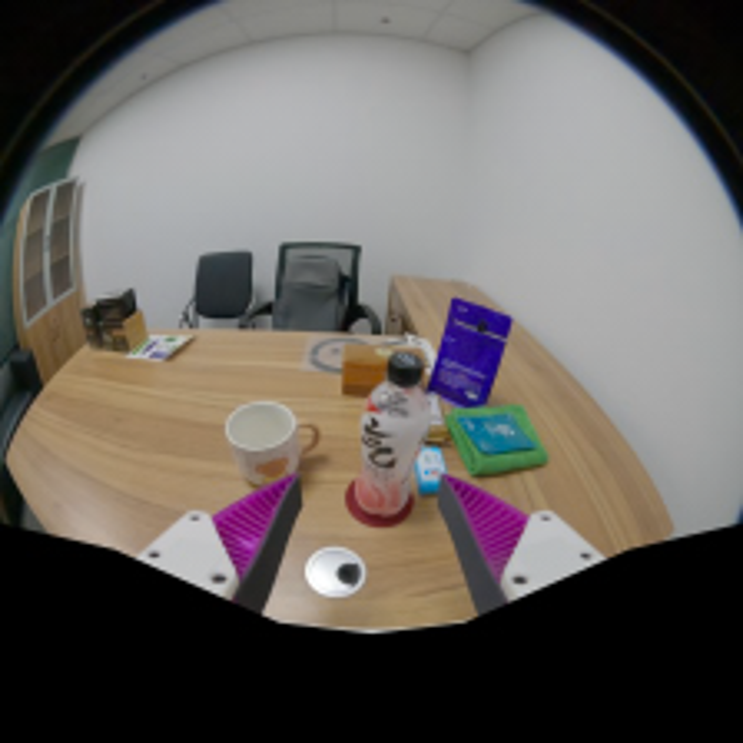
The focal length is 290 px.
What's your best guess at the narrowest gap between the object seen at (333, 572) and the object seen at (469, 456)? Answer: 207 millimeters.
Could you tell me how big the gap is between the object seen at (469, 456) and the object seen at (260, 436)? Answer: 211 millimeters.
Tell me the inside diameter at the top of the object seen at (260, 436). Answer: 84 millimeters.
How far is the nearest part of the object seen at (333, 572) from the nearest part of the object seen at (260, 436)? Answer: 99 millimeters.
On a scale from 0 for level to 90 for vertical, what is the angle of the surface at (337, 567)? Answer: 1 deg.
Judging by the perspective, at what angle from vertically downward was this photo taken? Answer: 58 deg.
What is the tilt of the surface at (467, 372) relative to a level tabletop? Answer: 77 deg.
